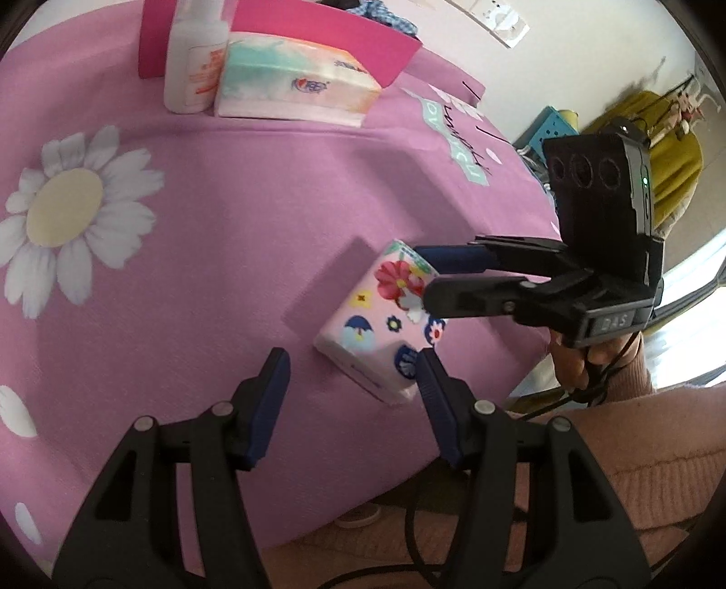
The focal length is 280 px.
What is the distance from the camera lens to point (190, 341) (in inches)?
4.22

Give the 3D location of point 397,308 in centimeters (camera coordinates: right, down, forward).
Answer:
(2.1, 1.1, 13.0)

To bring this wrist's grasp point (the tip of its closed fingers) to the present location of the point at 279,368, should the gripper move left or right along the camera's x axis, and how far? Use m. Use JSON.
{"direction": "left", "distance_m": 0.027}

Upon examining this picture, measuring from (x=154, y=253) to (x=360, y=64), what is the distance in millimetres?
220

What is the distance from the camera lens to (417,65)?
40.2 cm

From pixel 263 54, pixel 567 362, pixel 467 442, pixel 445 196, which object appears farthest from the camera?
pixel 445 196

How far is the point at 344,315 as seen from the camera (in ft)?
0.395

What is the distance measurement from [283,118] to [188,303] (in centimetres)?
15.6

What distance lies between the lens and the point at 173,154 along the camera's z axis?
0.137 metres

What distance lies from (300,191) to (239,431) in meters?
0.143

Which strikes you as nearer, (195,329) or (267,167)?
(195,329)

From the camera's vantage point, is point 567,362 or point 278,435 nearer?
point 278,435

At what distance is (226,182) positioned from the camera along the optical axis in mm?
147

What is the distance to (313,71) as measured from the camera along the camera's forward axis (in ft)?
0.502

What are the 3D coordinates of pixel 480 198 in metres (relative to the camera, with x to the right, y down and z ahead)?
(0.143, -0.097, 0.278)

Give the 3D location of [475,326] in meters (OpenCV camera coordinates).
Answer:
(0.089, 0.030, 0.188)

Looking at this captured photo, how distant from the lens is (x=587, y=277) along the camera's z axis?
0.347 ft

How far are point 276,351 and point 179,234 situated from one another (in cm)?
8.1

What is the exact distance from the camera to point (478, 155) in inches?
13.24

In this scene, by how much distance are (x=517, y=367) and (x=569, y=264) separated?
0.099 m

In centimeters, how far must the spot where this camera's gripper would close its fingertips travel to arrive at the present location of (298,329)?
2.9

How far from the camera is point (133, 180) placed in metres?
0.118

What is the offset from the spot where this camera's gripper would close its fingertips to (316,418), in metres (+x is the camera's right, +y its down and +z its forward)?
(-0.016, 0.027, -0.013)

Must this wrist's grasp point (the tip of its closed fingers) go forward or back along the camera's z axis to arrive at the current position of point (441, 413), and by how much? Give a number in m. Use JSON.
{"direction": "back", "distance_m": 0.055}

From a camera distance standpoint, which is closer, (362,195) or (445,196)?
(362,195)

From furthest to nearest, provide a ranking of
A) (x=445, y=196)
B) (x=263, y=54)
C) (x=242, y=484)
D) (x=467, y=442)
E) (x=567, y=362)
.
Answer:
(x=445, y=196), (x=567, y=362), (x=263, y=54), (x=242, y=484), (x=467, y=442)

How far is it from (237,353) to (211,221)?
71mm
